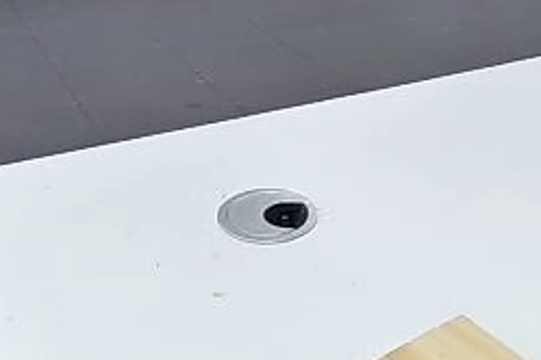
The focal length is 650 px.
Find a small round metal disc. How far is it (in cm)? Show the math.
Pixel: (263, 215)
Opposite edges: (218, 215), (316, 215)
Apparent size = 316 − 218 = 98 px
Actual size ≈ 6.1 cm
Distance = focal length × actual size / apparent size = 650 × 6.1 / 98 = 40.5 cm
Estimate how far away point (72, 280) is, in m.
0.35
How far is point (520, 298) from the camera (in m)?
0.34
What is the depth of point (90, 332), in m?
0.31
